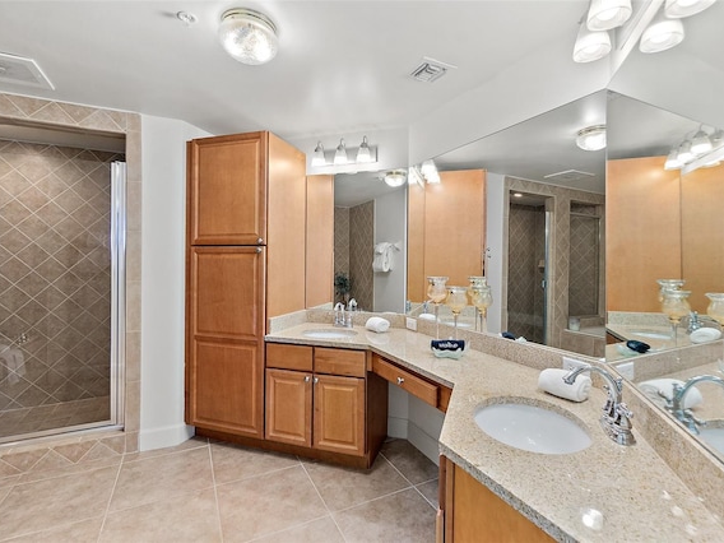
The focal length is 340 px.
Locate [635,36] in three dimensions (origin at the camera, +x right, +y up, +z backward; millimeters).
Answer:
(954, 820, -1140)

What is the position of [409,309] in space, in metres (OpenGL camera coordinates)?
(0.37, -0.29, -2.57)

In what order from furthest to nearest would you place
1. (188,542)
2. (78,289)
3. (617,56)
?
(78,289), (188,542), (617,56)

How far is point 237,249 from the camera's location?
8.05ft

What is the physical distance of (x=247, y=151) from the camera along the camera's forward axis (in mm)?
2426

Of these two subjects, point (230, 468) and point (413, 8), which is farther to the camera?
point (230, 468)

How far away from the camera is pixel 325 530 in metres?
1.70

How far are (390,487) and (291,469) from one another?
26.1 inches

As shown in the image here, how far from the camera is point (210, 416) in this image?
8.23 feet

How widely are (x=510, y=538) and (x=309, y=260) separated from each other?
92.5 inches

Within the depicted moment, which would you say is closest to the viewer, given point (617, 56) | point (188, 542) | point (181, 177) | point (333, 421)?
point (617, 56)

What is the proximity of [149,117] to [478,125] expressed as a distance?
2.31 meters

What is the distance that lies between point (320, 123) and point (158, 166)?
1.23 meters

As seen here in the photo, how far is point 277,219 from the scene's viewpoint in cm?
252

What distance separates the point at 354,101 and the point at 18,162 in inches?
111

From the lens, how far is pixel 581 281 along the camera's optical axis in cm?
147

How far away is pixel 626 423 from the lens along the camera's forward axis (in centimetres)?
93

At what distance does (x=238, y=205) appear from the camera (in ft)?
8.04

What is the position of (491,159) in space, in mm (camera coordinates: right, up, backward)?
(737, 632, -1890)

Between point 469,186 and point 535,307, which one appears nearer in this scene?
point 535,307

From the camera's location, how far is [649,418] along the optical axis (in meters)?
0.91

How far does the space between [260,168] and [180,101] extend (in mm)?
653
